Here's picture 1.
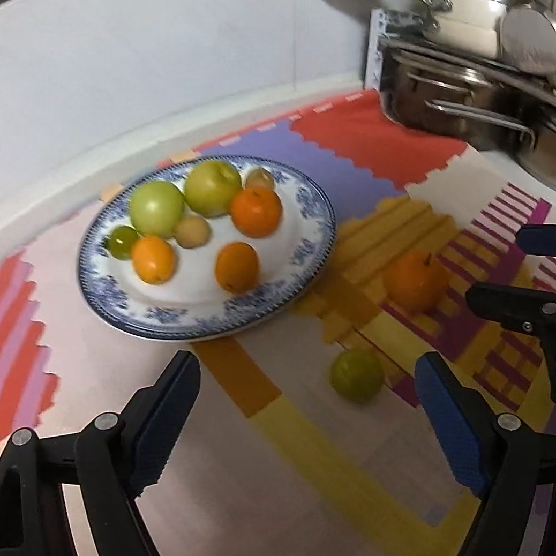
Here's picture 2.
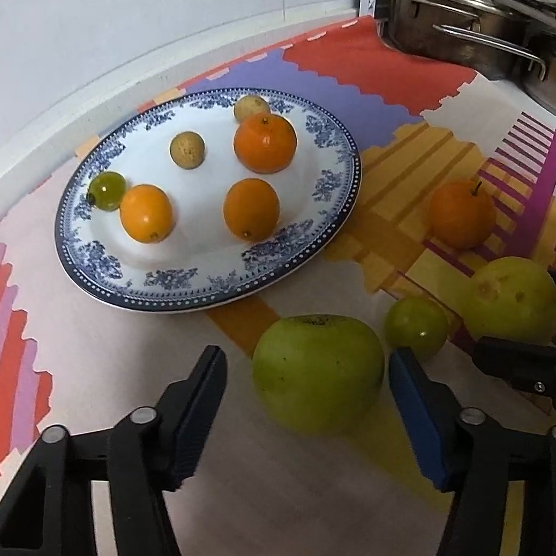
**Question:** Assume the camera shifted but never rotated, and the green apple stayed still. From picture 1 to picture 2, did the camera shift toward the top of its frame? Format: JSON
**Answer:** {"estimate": "yes"}

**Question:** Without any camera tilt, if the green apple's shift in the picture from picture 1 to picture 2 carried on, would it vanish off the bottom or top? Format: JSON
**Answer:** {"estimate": "bottom"}

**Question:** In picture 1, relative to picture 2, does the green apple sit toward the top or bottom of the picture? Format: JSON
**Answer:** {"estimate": "top"}

